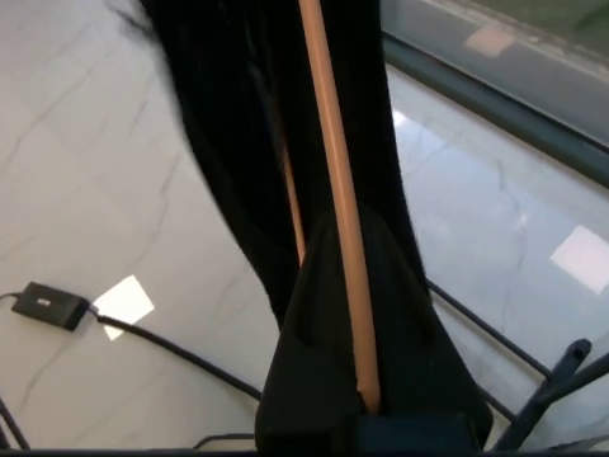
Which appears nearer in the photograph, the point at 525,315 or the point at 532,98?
the point at 525,315

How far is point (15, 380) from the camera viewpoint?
109.4cm

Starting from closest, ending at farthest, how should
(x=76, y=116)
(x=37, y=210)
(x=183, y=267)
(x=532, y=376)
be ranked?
(x=532, y=376), (x=183, y=267), (x=37, y=210), (x=76, y=116)

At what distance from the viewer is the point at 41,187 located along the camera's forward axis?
1447 millimetres

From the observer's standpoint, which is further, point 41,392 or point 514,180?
point 514,180

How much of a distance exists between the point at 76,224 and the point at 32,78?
3.140 feet

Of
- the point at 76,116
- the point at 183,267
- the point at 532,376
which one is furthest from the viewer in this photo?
the point at 76,116

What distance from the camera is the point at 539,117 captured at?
130.5 cm

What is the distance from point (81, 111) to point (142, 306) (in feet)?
3.13

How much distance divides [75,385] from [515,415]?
1.09 metres

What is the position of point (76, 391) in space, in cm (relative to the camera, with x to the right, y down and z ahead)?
(-58.3, 41.9, 105.3)

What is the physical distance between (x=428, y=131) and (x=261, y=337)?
901mm

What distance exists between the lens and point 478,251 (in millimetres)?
1159

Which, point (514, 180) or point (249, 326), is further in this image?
point (514, 180)

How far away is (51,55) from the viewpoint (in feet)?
6.26

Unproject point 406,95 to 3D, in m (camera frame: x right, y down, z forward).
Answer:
(0.385, -0.496, 1.529)

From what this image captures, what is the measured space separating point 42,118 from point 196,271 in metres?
1.05

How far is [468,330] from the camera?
1.05 m

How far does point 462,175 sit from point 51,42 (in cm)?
197.9

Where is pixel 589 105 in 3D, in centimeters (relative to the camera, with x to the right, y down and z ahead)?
(85.0, -36.5, 119.3)

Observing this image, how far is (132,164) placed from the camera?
1.44 m

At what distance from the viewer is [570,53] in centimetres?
114.7

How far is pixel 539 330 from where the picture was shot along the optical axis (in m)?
1.02
